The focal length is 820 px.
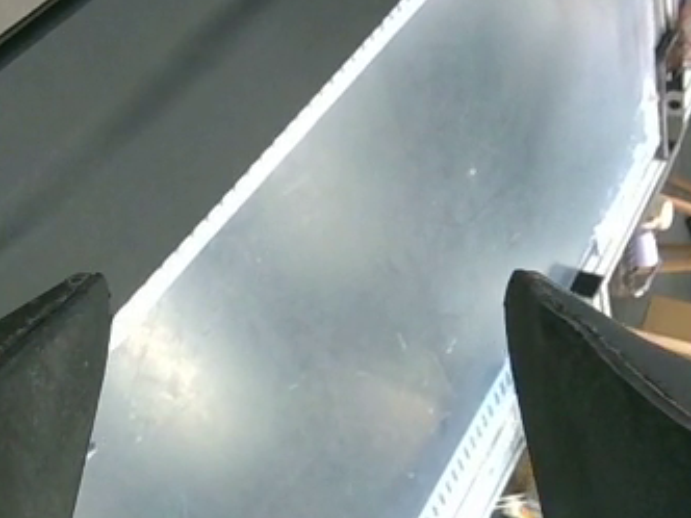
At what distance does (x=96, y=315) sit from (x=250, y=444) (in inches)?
12.54

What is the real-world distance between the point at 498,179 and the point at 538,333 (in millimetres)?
513

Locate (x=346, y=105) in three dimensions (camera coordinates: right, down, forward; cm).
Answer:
(0.0, -8.6, 44.8)

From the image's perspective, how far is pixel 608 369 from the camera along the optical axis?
10.0 cm

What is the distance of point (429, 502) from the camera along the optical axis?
2.124 feet

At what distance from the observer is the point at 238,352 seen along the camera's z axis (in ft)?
1.375

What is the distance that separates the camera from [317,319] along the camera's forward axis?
47.2 centimetres

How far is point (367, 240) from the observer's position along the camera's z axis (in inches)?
19.51

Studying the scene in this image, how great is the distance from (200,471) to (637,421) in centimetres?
35.3

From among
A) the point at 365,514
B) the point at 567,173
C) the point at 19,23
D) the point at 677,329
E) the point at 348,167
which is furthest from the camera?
the point at 677,329

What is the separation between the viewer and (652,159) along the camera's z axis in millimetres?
954

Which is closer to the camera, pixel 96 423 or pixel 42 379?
pixel 42 379

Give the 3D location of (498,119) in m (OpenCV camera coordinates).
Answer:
(0.114, -0.105, 0.608)

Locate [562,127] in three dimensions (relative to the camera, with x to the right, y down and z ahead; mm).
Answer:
(189, -115, 712)

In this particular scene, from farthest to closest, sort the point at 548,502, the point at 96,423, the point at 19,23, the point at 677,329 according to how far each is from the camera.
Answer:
the point at 677,329
the point at 96,423
the point at 19,23
the point at 548,502

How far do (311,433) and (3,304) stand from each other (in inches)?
9.22

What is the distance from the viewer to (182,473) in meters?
0.404

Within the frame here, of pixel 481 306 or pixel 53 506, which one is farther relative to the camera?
pixel 481 306

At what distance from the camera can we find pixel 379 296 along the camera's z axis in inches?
20.51

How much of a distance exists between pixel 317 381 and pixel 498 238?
0.763ft

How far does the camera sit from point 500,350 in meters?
0.702

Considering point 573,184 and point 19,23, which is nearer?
point 19,23

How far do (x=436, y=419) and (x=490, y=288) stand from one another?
4.40 inches
